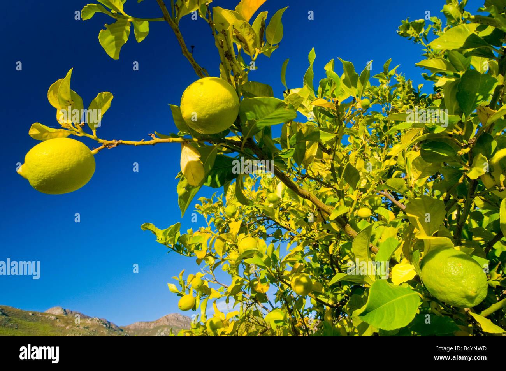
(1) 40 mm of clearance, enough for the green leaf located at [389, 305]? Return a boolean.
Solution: False
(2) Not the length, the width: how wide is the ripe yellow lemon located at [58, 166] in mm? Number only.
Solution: 66
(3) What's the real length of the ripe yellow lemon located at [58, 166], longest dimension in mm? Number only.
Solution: 93
